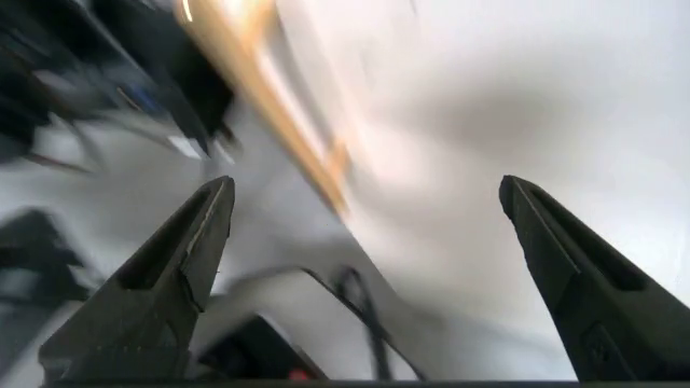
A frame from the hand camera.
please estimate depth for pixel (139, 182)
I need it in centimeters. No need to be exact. Somewhere near 69 cm.
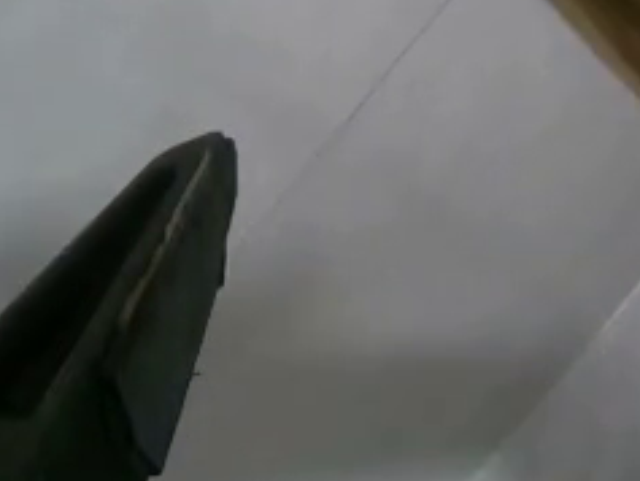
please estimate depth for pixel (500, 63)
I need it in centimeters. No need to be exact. Somewhere near 64 cm.
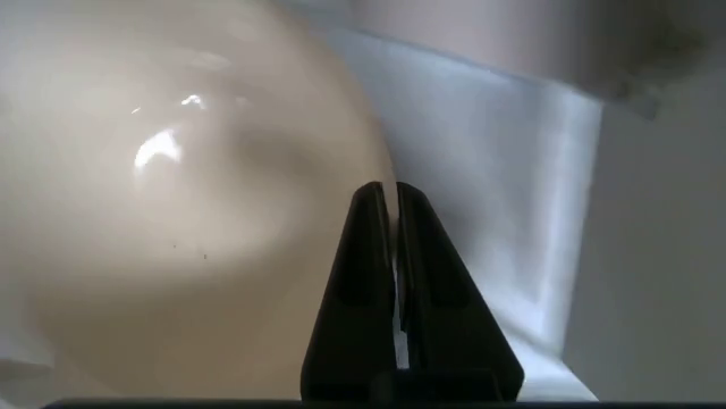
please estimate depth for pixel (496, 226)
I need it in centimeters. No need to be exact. Somewhere near 70 cm.
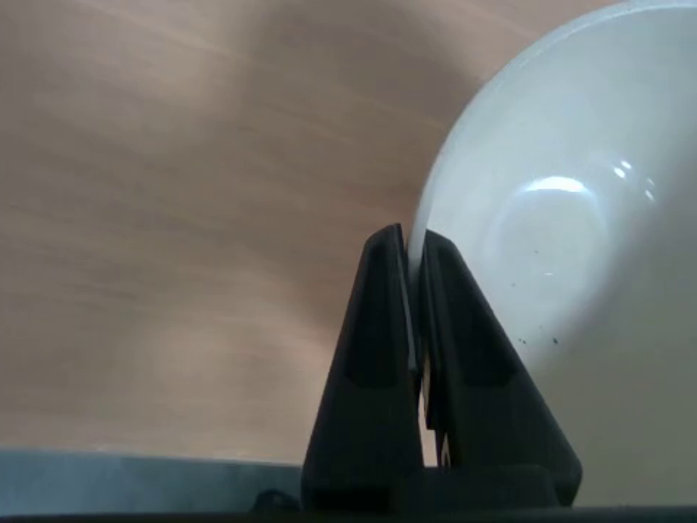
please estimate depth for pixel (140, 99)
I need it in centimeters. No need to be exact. Somewhere near 16 cm.
